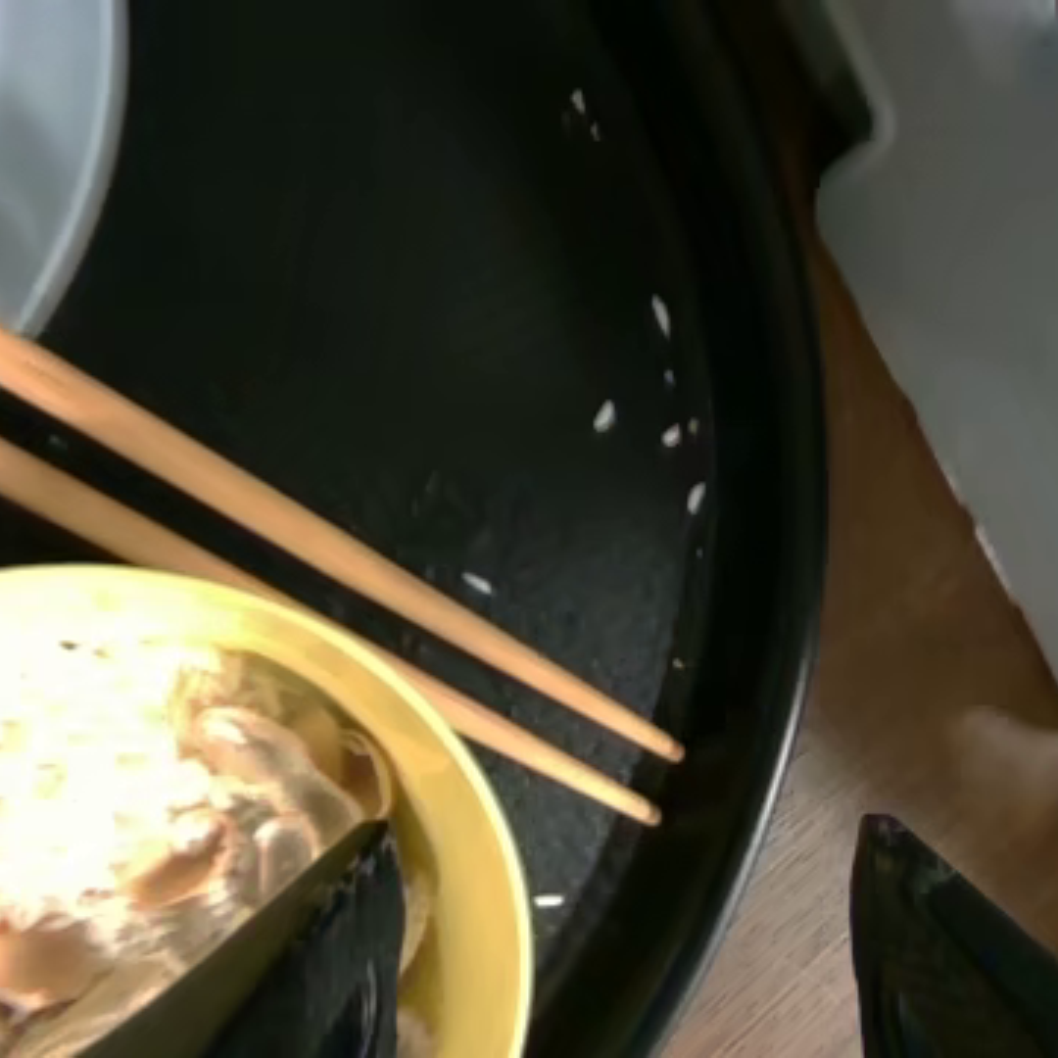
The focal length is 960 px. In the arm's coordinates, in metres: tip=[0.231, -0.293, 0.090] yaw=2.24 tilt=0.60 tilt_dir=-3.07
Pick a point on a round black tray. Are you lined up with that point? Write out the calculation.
Round black tray: at (401, 233)
Spot straight below the gripper: (458, 725)
Offset right in the image ≈ -0.011 m
Offset up in the image ≈ 0.093 m
Image right, in the arm's axes = (cos(yaw), sin(yaw)) = (cos(2.24), sin(2.24)) = (-0.620, 0.784)
Image up, in the arm's axes = (-sin(yaw), cos(yaw)) = (-0.784, -0.620)
Move = offset right × image right + offset up × image up = -0.011 × (-0.620, 0.784) + 0.093 × (-0.784, -0.620) = (-0.066, -0.066) m
Goal = tip + move = (0.231, -0.293) + (-0.066, -0.066) = (0.165, -0.359) m
Distance to move = √((-0.066)² + (-0.066)²) = 0.093 m
Lined up (within 0.02 m)? 0.093 ≥ 0.02, so no
